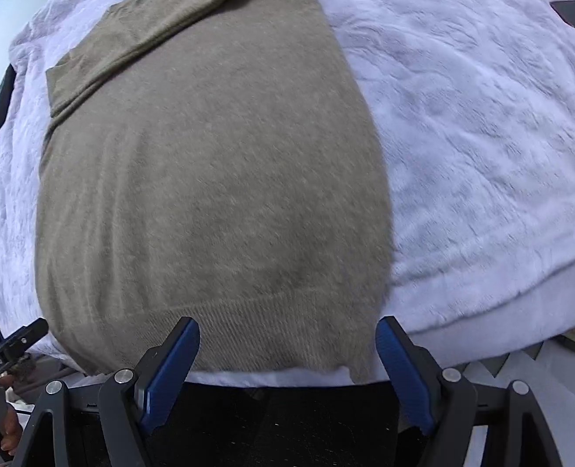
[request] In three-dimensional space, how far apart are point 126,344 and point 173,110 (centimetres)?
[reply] 20.1 cm
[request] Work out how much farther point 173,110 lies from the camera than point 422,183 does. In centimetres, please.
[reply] 5.9 cm
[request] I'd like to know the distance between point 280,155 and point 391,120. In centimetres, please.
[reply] 6.8 cm
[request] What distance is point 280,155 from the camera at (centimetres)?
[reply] 15.6 cm
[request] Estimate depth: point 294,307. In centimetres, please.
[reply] 14.8 cm
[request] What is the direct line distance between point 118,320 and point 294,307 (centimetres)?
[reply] 15.6 cm
